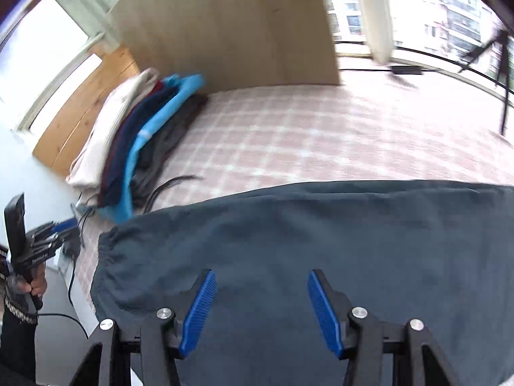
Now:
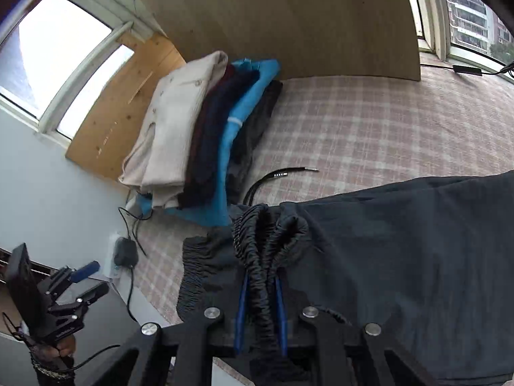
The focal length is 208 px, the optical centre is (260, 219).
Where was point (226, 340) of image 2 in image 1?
on the gripper
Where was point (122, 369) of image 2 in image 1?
on the gripper
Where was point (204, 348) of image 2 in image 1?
on the gripper
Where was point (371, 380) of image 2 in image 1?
on the gripper
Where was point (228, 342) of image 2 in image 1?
on the gripper
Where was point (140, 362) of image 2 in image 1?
on the gripper
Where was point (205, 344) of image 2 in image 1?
on the gripper
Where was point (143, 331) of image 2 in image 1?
on the gripper
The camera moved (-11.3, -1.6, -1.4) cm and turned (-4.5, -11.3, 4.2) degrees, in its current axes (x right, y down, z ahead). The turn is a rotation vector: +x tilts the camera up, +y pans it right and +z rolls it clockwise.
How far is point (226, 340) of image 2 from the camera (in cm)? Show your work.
Match in image 1: it moves with the camera, so can't triangulate
Depth ≈ 6.3 cm
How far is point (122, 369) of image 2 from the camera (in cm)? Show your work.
Match in image 1: it moves with the camera, so can't triangulate
Depth ≈ 4.5 cm
